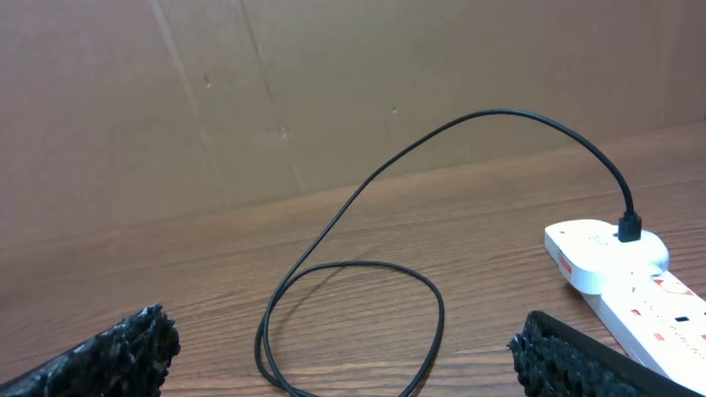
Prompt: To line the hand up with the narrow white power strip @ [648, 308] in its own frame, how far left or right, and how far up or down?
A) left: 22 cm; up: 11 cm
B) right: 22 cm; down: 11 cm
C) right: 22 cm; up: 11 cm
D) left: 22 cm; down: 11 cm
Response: B

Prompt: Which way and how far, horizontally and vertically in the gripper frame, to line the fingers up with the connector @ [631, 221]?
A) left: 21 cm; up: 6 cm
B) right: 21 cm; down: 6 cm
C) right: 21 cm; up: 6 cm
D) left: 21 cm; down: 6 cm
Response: B

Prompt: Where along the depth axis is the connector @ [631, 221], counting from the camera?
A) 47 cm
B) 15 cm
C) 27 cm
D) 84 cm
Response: C

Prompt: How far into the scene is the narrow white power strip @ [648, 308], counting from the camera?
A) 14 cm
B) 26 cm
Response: B

